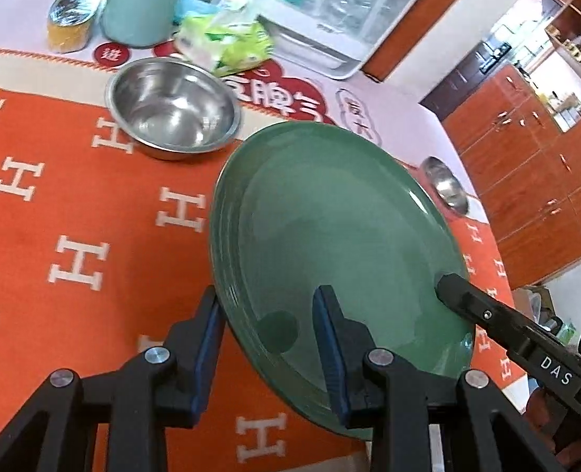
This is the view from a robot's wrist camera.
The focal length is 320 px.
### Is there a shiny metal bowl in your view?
Yes, there is a shiny metal bowl.

### Calculate the distance from the green plate seen at 336,236 to point 530,173. (Unit: inches) Roughly is fine.
81 in

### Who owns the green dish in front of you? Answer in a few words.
Can't tell from the photo.

### How far away from the viewer does point 396,252 sit, in inches? Roughly is fine.
8 in

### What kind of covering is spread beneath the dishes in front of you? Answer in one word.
Tablecloth

